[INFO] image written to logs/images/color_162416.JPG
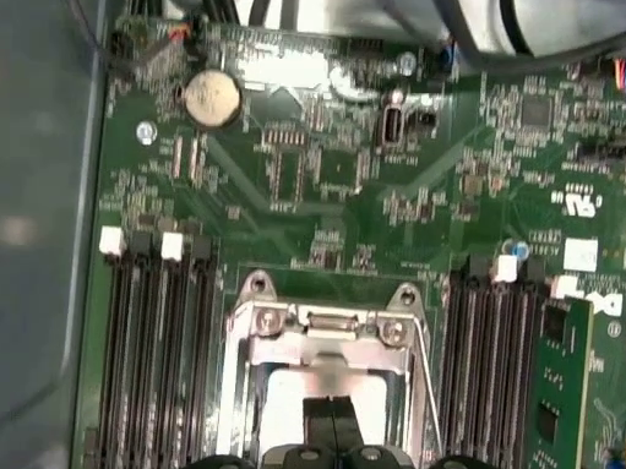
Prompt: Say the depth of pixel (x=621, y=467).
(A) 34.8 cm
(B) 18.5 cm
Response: (B) 18.5 cm

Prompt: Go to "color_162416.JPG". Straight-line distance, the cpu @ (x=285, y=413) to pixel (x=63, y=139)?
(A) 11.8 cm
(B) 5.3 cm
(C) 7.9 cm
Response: (A) 11.8 cm

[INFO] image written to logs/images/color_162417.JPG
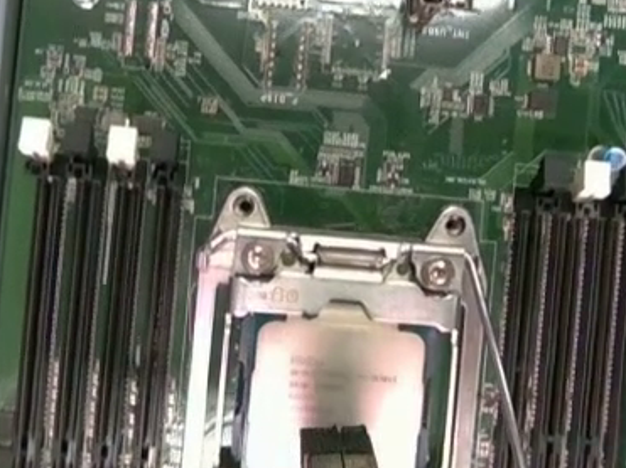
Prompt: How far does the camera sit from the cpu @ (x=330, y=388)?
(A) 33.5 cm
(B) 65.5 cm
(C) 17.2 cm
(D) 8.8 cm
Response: (C) 17.2 cm

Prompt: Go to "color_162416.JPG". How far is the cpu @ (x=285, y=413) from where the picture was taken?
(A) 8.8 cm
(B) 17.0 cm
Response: (B) 17.0 cm

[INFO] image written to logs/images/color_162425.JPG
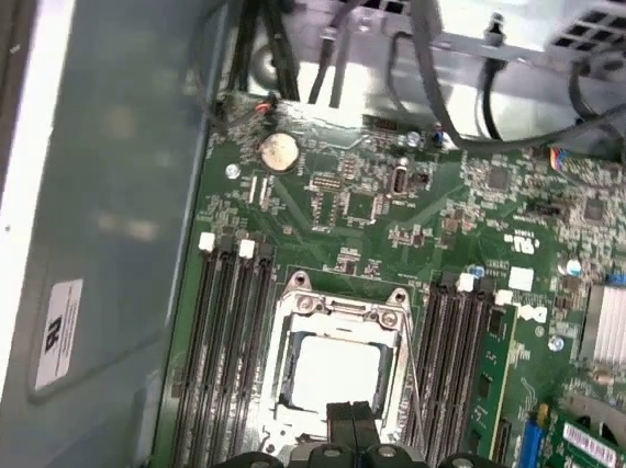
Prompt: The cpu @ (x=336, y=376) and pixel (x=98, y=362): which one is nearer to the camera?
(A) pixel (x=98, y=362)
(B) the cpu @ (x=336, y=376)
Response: (A) pixel (x=98, y=362)

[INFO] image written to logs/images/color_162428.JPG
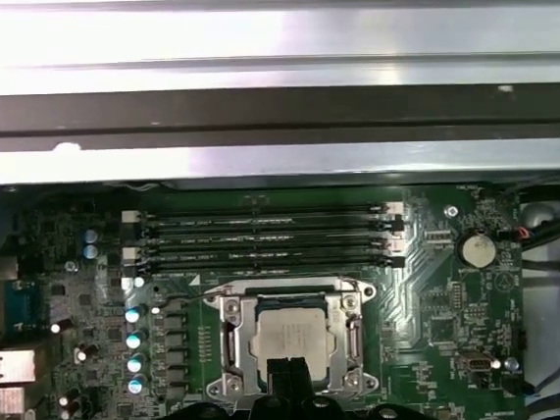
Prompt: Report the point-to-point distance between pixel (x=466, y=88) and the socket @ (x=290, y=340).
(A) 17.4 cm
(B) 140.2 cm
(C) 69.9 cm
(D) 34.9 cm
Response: (A) 17.4 cm

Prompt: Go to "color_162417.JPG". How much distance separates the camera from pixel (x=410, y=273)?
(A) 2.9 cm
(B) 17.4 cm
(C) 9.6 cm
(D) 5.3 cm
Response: (B) 17.4 cm

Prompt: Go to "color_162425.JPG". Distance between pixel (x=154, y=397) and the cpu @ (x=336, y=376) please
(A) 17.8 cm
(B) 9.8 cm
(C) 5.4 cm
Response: (B) 9.8 cm

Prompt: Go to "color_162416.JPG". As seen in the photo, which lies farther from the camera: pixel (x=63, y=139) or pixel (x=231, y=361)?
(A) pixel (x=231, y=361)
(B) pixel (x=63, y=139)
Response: (A) pixel (x=231, y=361)

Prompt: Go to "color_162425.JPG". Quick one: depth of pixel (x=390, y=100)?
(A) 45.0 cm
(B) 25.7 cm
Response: (B) 25.7 cm

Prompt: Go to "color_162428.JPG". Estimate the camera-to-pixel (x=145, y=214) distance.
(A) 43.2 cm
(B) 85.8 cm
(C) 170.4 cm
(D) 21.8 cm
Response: (D) 21.8 cm

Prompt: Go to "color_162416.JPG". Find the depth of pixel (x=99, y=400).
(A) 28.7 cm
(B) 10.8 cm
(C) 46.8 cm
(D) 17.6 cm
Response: (D) 17.6 cm

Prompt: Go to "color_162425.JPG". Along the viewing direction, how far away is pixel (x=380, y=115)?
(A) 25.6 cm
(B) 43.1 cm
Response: (A) 25.6 cm

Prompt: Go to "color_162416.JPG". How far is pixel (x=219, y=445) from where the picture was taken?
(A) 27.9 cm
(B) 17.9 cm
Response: (B) 17.9 cm

